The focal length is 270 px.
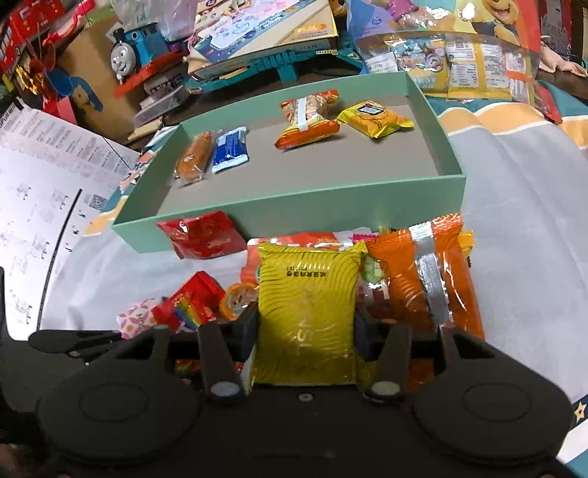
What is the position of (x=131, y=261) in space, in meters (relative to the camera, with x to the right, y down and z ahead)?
(-0.231, 0.026, 0.310)

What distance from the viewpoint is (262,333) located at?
0.126 metres

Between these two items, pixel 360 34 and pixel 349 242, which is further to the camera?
pixel 360 34

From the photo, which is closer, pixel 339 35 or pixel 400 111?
pixel 400 111

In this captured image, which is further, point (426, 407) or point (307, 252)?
point (307, 252)

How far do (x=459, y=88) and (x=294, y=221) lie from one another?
0.341 m

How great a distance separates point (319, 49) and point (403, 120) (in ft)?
0.876

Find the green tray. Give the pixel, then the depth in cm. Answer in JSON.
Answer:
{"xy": [294, 206], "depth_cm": 21.7}

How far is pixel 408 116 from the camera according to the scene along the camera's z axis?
0.326 m

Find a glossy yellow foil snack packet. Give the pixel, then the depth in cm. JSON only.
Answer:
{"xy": [307, 313], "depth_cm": 12.7}

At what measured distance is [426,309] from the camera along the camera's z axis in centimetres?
14.7

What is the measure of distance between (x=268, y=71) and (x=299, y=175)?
401 mm

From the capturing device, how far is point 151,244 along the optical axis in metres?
0.292

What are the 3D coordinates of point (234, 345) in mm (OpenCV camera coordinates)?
(-26, 38, 93)

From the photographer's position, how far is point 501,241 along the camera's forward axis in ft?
0.618

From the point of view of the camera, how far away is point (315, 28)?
1.262 feet

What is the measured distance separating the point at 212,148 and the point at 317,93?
18.4 centimetres

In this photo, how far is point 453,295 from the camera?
0.462ft

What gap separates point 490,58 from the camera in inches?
10.10
